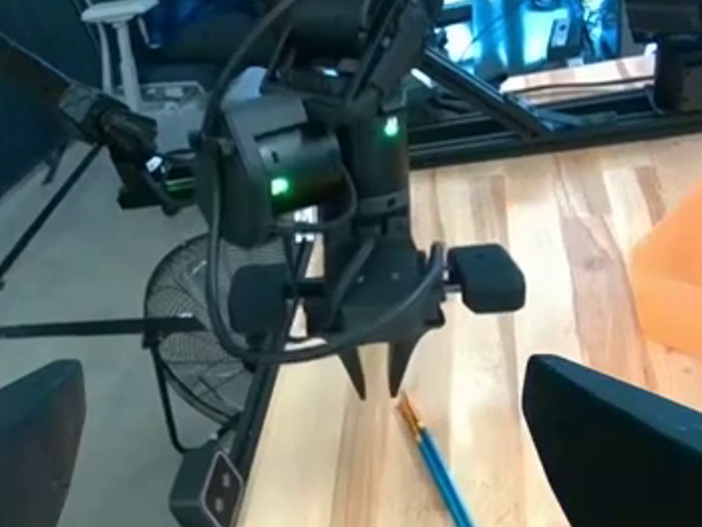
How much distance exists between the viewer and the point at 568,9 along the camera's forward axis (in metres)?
2.672

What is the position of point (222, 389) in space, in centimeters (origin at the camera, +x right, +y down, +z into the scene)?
(-28.4, 27.6, 141.5)

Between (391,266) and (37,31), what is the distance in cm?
304.7

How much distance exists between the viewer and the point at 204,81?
212.9 cm

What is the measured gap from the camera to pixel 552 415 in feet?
0.346

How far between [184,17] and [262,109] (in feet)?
6.368

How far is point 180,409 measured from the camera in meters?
1.569

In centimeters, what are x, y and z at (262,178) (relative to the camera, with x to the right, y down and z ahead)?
(-4.7, -4.5, 34.6)

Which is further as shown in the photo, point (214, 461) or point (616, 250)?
point (616, 250)

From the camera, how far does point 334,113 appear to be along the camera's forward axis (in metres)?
0.362

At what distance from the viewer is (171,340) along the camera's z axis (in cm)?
147.2

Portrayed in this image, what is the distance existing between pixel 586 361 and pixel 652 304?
0.059 m

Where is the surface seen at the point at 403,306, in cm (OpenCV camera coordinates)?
(2.7, 2.4, 36.4)

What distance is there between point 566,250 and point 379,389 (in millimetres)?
209

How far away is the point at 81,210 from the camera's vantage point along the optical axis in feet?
8.970

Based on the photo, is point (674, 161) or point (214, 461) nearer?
point (214, 461)

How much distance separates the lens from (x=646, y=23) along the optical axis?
62.6 cm

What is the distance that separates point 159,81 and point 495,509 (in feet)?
6.779

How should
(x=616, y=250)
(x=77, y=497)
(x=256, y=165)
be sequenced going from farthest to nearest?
1. (x=77, y=497)
2. (x=616, y=250)
3. (x=256, y=165)

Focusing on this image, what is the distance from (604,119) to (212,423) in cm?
114.1

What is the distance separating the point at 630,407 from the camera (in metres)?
0.091

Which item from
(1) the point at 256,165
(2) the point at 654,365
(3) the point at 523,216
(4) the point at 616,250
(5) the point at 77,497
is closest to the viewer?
(1) the point at 256,165
